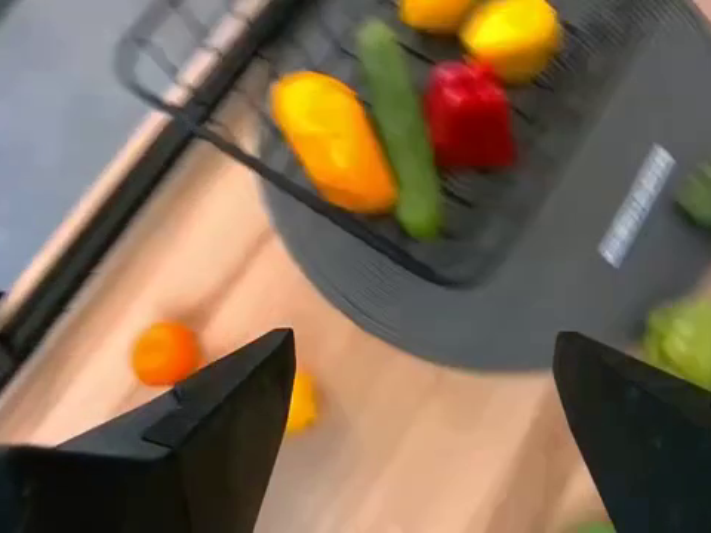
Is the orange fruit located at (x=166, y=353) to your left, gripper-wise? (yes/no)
yes
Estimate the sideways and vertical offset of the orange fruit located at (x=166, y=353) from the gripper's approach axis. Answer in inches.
You'd move 6.2in to the left and 4.0in down.
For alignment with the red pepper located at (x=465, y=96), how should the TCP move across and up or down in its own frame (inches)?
The gripper should go 1.4in to the right and 2.2in up.
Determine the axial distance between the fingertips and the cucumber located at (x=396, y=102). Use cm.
About 25.2cm along the axis.
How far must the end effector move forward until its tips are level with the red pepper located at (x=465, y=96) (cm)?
Approx. 21.7cm.
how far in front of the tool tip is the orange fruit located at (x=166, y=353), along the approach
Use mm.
178mm or so.
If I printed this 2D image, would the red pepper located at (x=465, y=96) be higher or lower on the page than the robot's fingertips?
The red pepper located at (x=465, y=96) is higher in the 2D image.
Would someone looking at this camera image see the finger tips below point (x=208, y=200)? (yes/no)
Yes.
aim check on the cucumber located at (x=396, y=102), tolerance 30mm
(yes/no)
no
